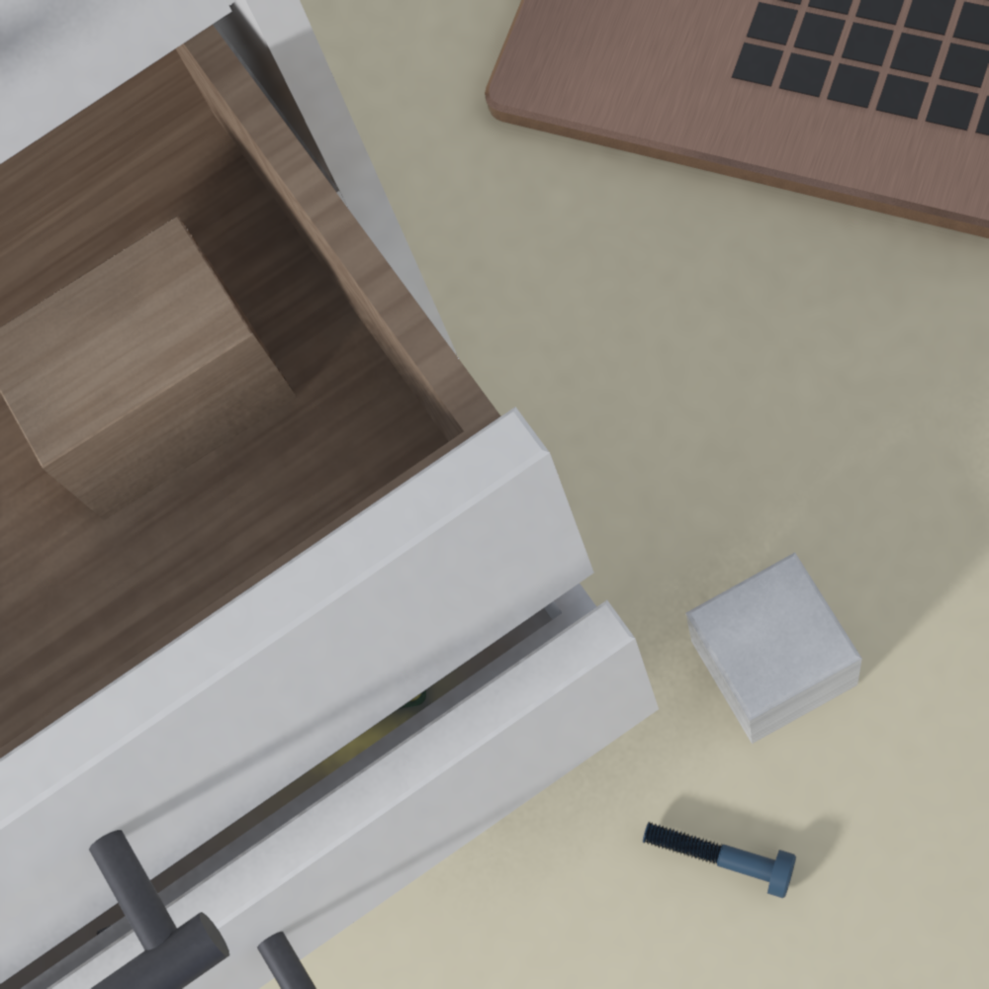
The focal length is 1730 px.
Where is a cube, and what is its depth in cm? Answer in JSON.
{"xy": [773, 647], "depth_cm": 56.7}
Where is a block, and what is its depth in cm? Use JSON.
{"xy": [136, 371], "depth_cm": 40.2}
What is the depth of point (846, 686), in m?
0.591
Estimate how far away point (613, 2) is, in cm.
69.2
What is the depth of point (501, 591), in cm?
38.3
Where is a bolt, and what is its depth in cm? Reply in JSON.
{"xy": [727, 856], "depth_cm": 57.7}
